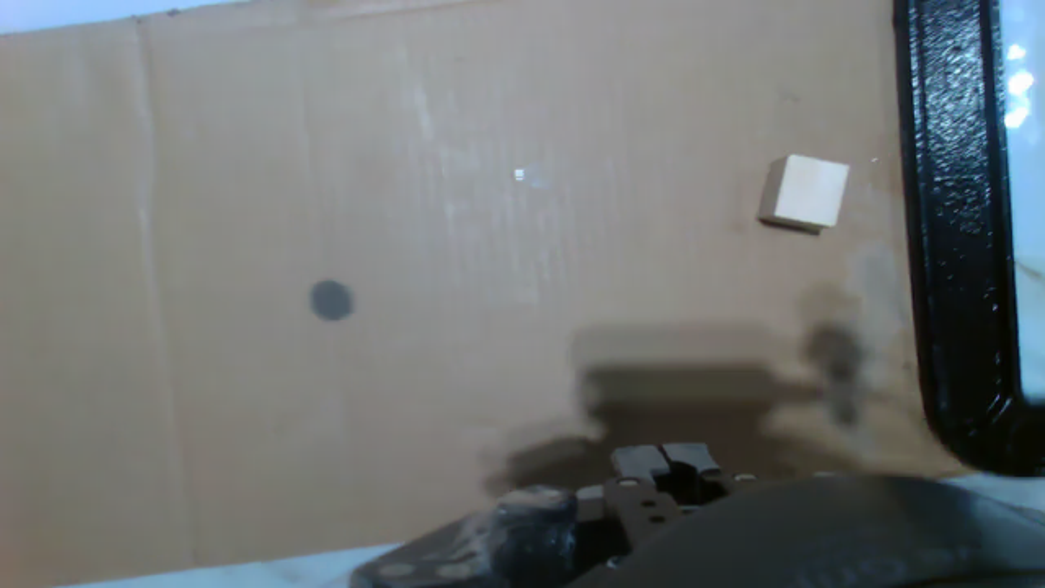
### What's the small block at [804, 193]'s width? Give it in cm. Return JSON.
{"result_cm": 3.3}

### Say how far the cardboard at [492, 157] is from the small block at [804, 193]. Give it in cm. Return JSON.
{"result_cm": 14.2}

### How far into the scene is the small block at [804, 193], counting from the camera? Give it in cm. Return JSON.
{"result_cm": 32.9}

